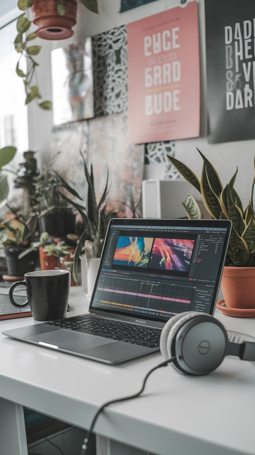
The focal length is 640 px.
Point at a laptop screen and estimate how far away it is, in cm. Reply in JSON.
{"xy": [161, 268], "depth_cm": 132.3}
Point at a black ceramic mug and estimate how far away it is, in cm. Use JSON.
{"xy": [45, 294], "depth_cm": 132.8}
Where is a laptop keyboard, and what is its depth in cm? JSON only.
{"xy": [113, 329], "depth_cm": 123.9}
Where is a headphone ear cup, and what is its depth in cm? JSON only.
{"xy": [167, 332], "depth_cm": 104.2}
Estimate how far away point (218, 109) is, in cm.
163.9
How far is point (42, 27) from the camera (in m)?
1.94
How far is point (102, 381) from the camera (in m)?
1.01
